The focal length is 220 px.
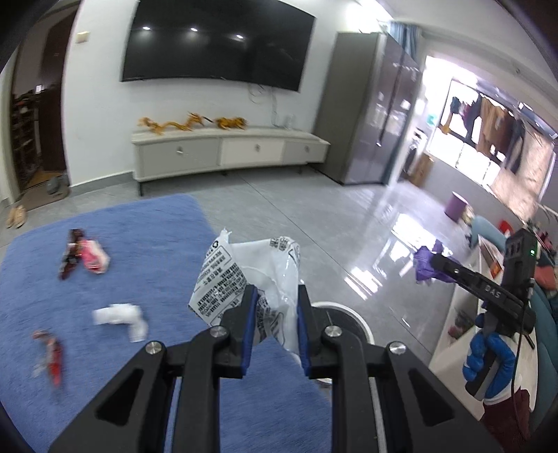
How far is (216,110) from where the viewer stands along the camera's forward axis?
1513 mm

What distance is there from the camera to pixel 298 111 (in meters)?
1.97

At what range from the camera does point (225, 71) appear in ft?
4.16

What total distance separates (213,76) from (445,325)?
2.16m

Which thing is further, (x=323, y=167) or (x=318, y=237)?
(x=323, y=167)

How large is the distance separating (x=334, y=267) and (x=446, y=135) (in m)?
3.73

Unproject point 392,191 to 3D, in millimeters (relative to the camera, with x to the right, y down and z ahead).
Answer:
(1554, -581, 2510)

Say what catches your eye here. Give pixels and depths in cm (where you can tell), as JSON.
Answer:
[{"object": "wall television", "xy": [216, 41]}, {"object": "low white cabinet", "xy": [227, 149], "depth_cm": 151.4}, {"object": "blue rug", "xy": [146, 251], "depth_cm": 35.1}, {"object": "white crumpled paper", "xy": [122, 319], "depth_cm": 22.1}, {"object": "golden dragon ornament", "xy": [191, 122], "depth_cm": 136.9}, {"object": "red wrapper", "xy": [52, 355]}]

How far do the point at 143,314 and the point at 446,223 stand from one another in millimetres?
3194

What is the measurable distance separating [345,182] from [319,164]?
0.38 m

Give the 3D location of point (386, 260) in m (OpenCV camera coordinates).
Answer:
(0.740, 0.169, 1.279)

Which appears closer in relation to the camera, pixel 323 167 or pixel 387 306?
pixel 387 306

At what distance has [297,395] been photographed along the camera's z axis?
0.707 feet

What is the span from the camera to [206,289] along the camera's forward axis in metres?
0.12

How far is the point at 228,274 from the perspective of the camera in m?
0.12

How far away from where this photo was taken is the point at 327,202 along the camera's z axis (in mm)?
1752

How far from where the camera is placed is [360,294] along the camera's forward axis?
1.00m

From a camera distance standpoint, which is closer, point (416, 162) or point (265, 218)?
point (265, 218)
